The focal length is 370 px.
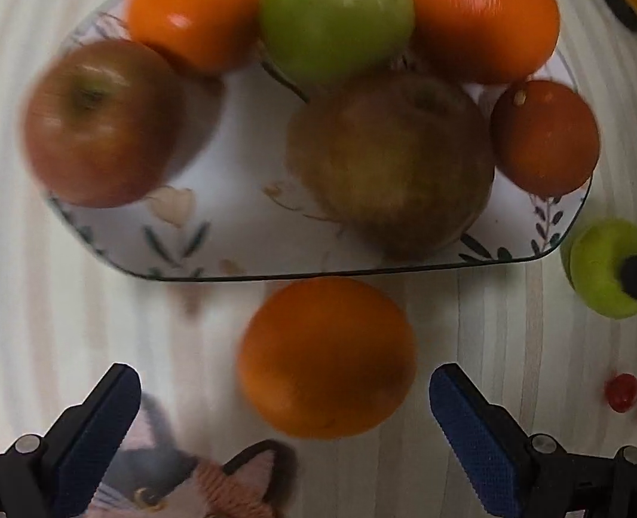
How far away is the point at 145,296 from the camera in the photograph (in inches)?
6.06

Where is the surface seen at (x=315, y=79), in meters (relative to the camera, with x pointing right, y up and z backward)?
(0.000, 0.066, -0.123)

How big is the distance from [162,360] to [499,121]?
18.5 cm

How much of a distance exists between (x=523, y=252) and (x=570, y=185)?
0.127ft

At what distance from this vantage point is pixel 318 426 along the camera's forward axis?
0.372 ft

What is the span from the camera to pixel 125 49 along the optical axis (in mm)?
93

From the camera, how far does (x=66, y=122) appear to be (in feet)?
0.278

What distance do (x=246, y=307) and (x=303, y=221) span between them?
0.046 m

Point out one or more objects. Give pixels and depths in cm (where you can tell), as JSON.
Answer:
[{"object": "loose orange", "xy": [327, 356], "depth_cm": 10.8}, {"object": "floral white plate", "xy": [196, 237], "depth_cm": 14.4}, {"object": "loose green apple", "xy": [600, 267]}]

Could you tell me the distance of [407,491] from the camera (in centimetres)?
16.5

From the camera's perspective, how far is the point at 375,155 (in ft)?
0.352

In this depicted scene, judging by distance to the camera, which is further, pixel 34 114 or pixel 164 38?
pixel 164 38

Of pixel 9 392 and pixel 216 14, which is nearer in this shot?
pixel 216 14

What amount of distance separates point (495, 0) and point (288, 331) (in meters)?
0.142

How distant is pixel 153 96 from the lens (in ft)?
0.323

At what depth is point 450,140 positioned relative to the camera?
4.10 inches

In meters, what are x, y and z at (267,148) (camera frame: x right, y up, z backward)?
(-0.022, 0.049, -0.155)

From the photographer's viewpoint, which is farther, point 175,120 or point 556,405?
point 556,405
